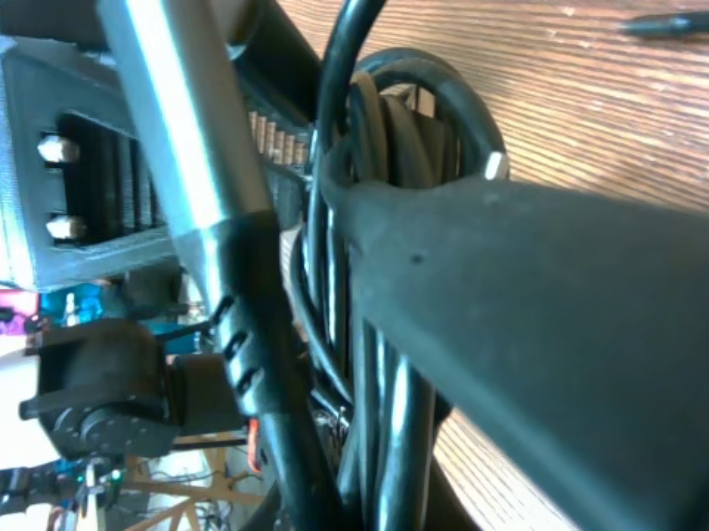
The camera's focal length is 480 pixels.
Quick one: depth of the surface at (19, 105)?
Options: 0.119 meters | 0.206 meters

0.119 meters

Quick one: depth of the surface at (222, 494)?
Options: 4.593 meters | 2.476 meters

2.476 meters

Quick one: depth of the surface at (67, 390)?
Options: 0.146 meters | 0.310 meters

0.310 meters

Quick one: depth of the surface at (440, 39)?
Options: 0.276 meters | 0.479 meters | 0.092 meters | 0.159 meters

0.276 meters

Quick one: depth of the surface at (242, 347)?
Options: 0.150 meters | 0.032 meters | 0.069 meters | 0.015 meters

0.069 meters

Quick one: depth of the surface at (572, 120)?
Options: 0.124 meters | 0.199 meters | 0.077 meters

0.199 meters

